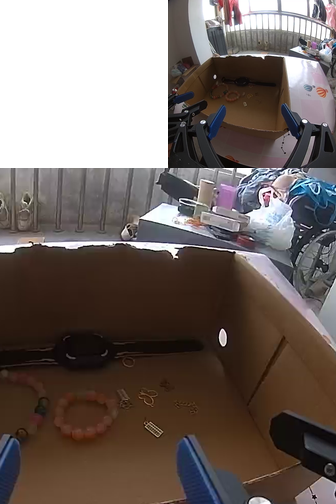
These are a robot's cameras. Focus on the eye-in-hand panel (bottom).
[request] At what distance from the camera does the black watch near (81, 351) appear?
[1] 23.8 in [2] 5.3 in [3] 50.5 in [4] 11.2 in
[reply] [4] 11.2 in
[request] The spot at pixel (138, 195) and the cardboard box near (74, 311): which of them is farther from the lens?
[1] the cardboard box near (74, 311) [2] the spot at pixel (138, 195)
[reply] [2] the spot at pixel (138, 195)
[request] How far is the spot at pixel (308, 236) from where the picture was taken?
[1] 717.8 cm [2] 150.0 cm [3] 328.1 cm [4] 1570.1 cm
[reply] [2] 150.0 cm
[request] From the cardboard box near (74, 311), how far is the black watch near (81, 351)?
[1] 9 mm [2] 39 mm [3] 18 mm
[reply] [2] 39 mm
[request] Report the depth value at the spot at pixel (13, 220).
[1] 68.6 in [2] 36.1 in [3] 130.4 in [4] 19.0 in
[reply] [1] 68.6 in
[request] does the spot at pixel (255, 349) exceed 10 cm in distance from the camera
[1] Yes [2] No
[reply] [1] Yes
